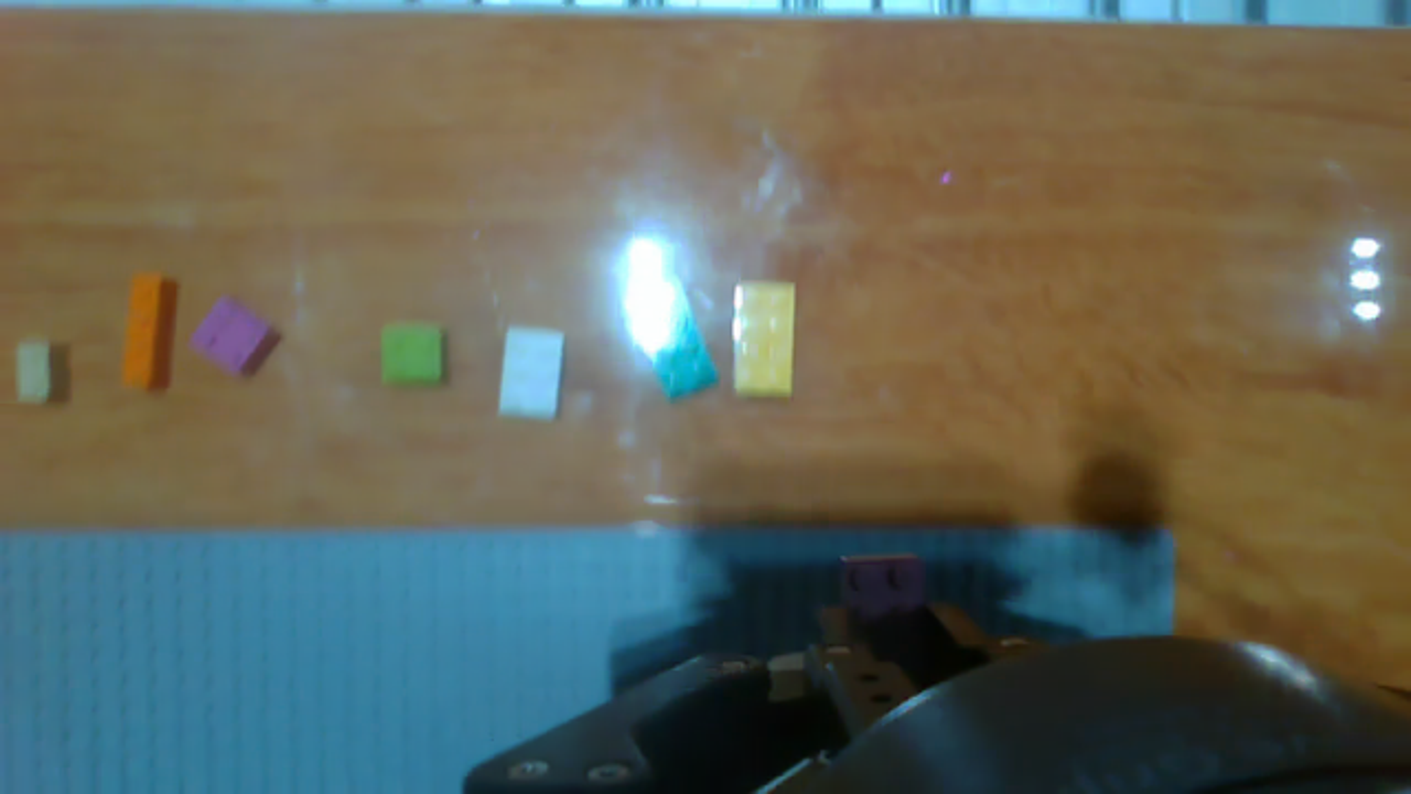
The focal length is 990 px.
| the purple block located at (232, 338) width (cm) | 1.9 |
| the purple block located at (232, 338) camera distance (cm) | 27.8 |
